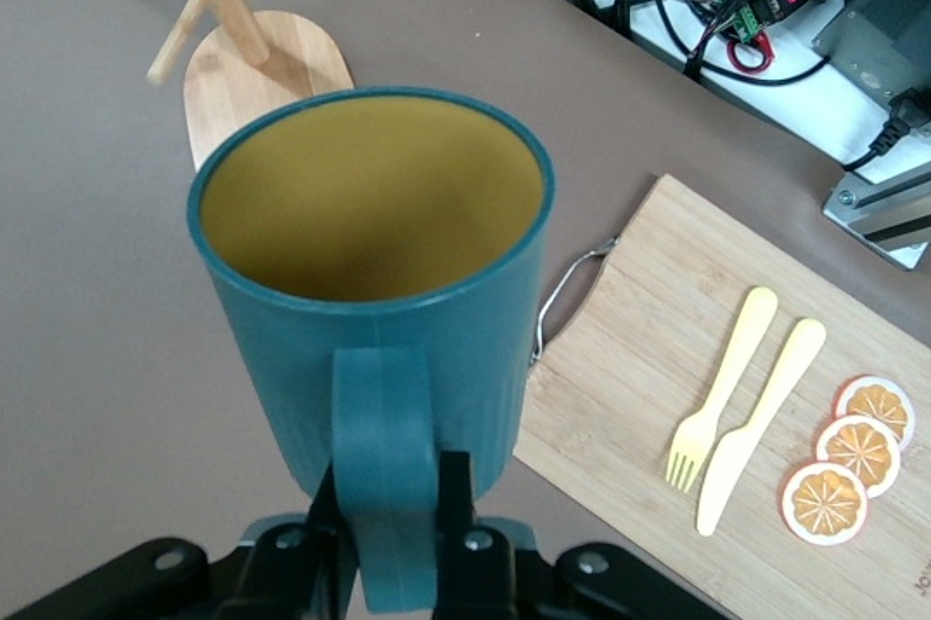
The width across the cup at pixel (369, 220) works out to 7 cm.
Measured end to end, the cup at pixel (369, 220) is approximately 11 cm.
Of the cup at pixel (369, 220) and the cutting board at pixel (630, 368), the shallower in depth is the cup.
